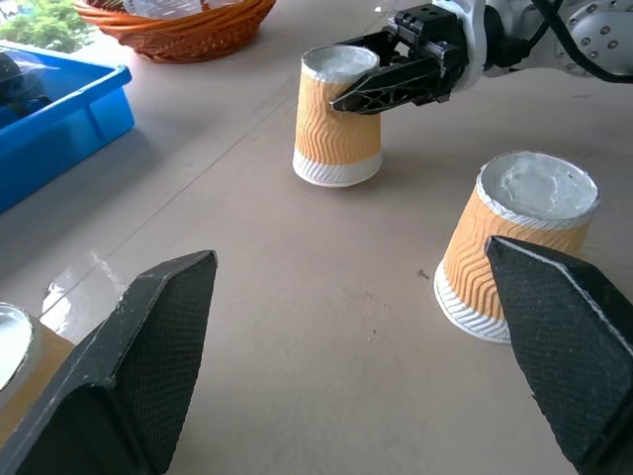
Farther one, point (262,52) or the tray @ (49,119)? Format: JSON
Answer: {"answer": "point (262,52)"}
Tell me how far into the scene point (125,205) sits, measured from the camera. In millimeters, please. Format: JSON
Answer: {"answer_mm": 337}
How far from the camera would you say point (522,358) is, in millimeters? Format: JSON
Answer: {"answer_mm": 86}
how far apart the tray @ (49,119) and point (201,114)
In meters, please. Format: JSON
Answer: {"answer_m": 0.152}
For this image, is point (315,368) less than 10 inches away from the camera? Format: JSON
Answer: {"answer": true}
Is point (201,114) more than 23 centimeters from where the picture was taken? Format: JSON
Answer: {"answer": true}
